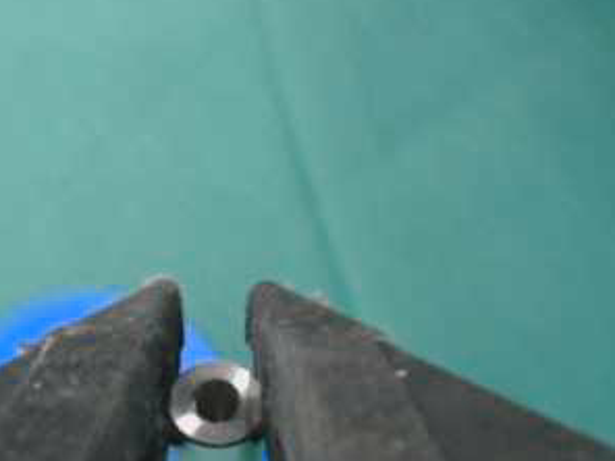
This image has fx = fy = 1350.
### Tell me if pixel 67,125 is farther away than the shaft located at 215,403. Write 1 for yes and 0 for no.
1

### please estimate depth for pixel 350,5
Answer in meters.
0.370 m

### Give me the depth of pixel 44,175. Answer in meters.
0.317 m

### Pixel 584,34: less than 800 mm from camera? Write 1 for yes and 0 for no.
1

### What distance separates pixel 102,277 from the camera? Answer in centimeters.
30.1 cm

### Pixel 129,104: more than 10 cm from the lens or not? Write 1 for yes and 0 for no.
1

